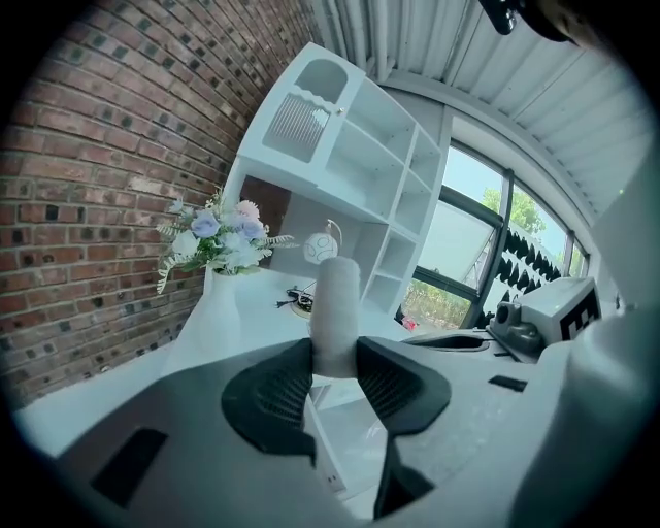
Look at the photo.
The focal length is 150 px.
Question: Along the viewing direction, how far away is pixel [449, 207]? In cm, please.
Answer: Roughly 133.7 cm.

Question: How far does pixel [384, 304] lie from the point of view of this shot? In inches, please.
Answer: 38.9 in or so.

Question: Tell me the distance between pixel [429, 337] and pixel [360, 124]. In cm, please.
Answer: I get 112.4 cm.

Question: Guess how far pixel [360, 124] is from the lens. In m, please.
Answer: Maybe 0.763 m.

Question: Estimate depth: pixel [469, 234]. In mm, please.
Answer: It's about 1318 mm away.

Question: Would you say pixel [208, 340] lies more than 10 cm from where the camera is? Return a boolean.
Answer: true

